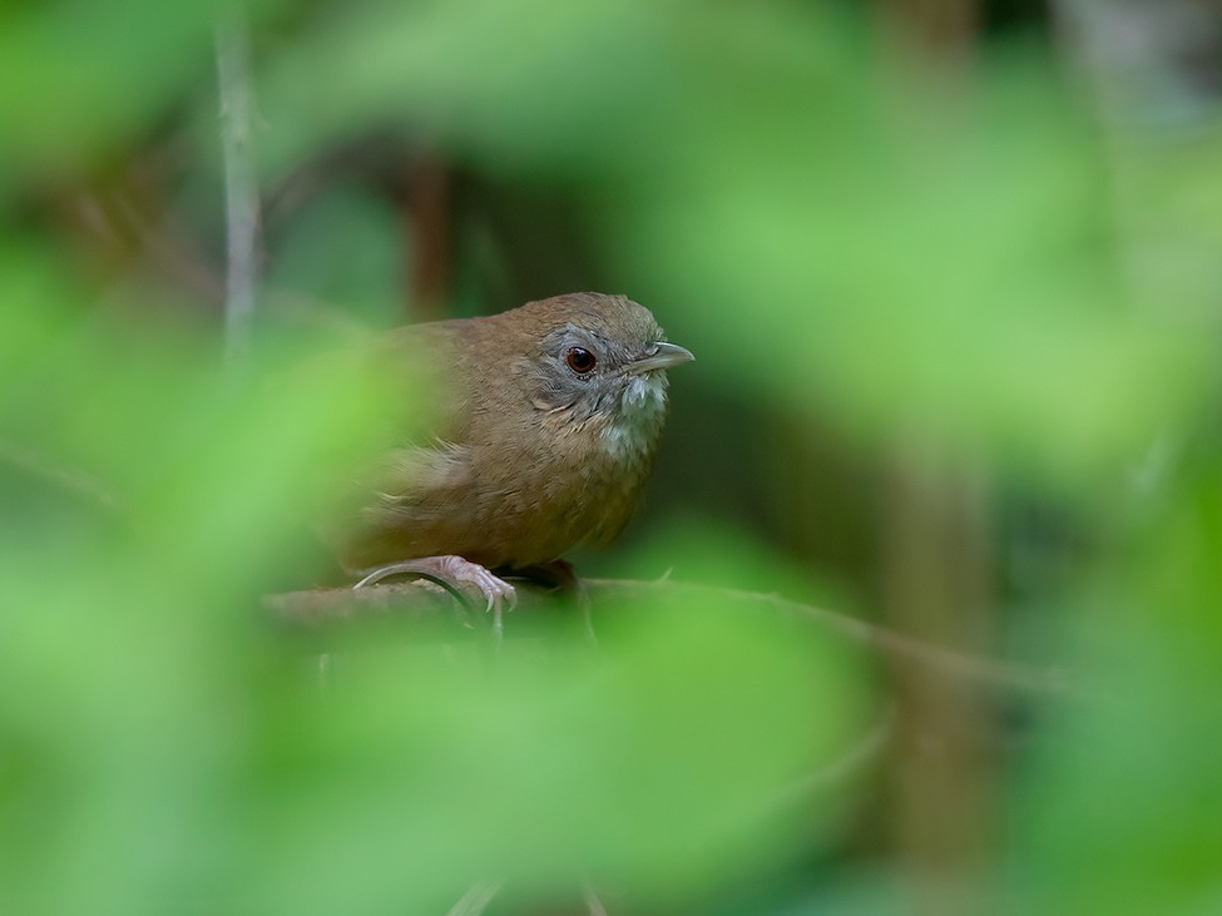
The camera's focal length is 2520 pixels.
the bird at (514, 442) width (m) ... 0.062
